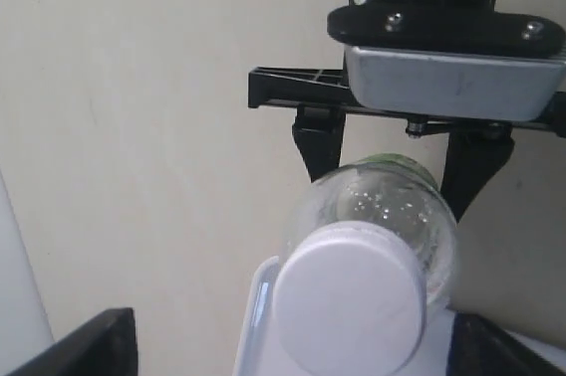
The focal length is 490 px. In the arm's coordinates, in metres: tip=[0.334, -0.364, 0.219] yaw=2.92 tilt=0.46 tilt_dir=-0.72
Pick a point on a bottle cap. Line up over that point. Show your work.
Bottle cap: at (349, 293)
Where the gripper would land: (313, 334)
Offset right in the picture ≈ 0.010 m
Offset up in the picture ≈ 0.011 m
Picture right, in the arm's axes = (cos(yaw), sin(yaw)) = (cos(2.92), sin(2.92)) = (-0.976, 0.220)
Picture up, in the arm's axes = (-sin(yaw), cos(yaw)) = (-0.220, -0.976)
Move = offset right × picture right + offset up × picture up = 0.010 × (-0.976, 0.220) + 0.011 × (-0.220, -0.976) = (-0.012, -0.009) m
Goal = tip + move = (0.334, -0.364) + (-0.012, -0.009) = (0.322, -0.373) m
Distance to move = √((-0.012)² + (-0.009)²) = 0.015 m
Lined up to begin with (within 0.02 m)? 0.015 < 0.02, so yes
